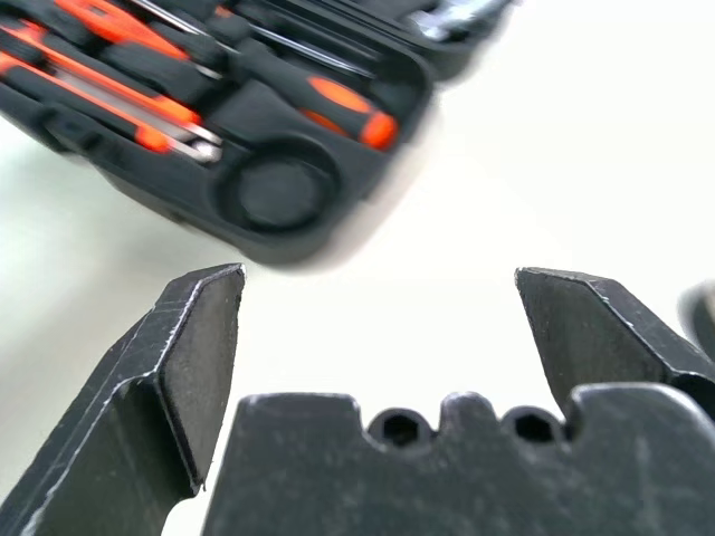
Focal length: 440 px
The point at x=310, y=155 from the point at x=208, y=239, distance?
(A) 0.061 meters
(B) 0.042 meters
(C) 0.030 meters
(A) 0.061 meters
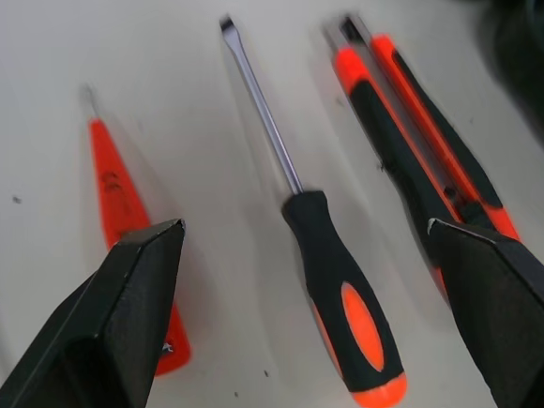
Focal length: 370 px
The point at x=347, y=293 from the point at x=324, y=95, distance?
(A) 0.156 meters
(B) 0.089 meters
(B) 0.089 meters
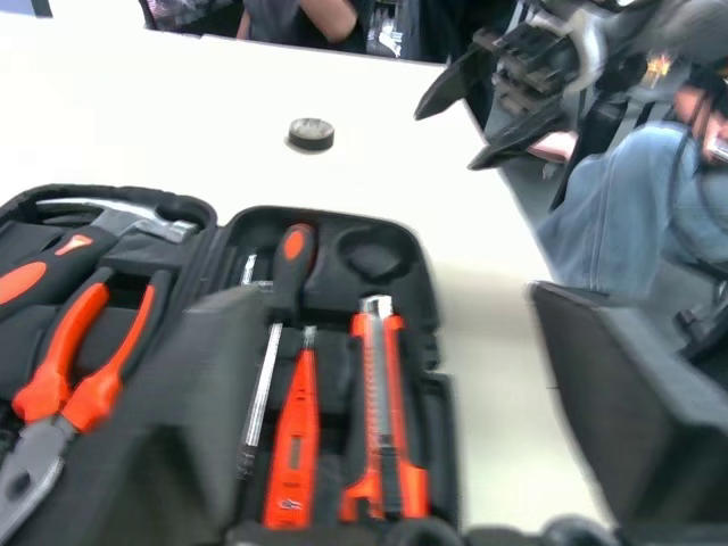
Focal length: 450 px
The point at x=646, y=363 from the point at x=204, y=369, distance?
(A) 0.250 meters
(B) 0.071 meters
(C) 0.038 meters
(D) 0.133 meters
(B) 0.071 meters
